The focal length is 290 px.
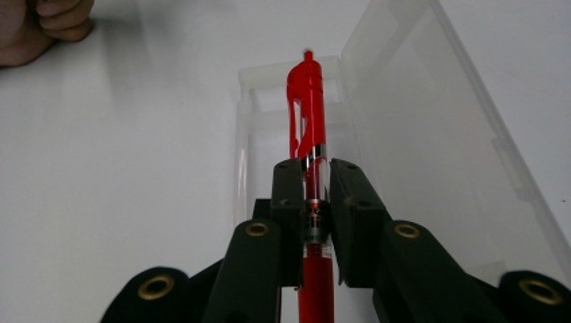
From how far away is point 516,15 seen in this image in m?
0.225

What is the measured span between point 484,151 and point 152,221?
176 mm

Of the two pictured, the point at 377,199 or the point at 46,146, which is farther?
the point at 46,146

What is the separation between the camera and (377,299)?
7.0 cm

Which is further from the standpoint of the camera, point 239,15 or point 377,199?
point 239,15

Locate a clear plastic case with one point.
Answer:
[431,127]

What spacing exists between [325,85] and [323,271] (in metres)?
0.161

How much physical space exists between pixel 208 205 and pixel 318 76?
0.111 meters

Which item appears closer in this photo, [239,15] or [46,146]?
[46,146]

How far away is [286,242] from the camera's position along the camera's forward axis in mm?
72

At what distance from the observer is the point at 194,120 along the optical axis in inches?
8.55

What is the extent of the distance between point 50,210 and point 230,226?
0.128 m

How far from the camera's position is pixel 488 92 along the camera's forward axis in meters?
0.193

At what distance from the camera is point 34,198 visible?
203 mm

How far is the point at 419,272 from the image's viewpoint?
5.3cm

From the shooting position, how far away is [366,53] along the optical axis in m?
0.173

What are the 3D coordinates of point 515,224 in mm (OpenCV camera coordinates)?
(66, 18, 84)

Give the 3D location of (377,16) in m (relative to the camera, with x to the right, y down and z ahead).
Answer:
(0.052, -0.082, 0.165)
